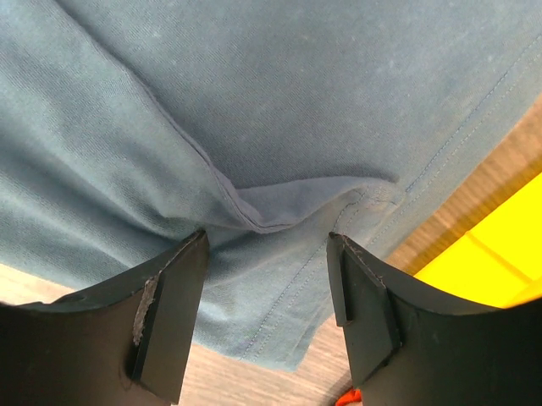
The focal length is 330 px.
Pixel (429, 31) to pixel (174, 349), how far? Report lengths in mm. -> 148 mm
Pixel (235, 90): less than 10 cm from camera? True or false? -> false
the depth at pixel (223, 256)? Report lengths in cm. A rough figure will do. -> 15 cm
